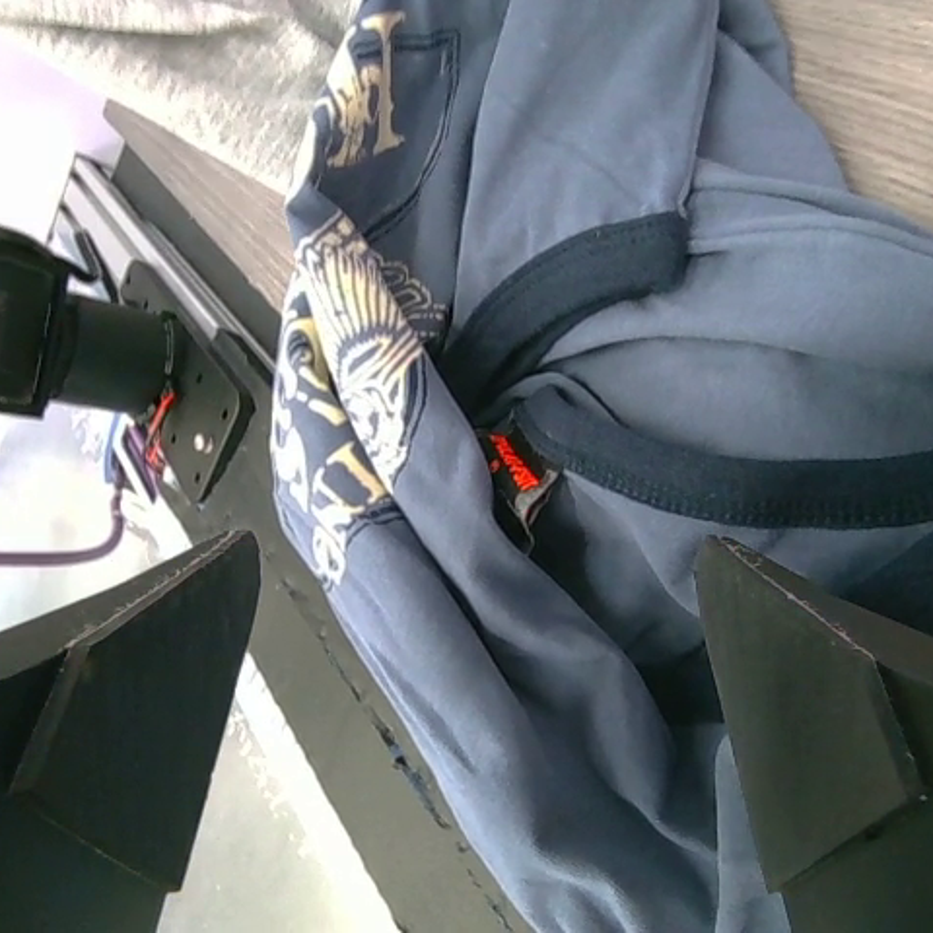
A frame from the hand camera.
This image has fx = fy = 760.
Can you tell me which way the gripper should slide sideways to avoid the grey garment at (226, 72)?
right

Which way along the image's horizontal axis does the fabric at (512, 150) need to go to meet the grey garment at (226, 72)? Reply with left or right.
left

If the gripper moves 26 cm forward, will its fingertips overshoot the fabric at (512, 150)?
yes

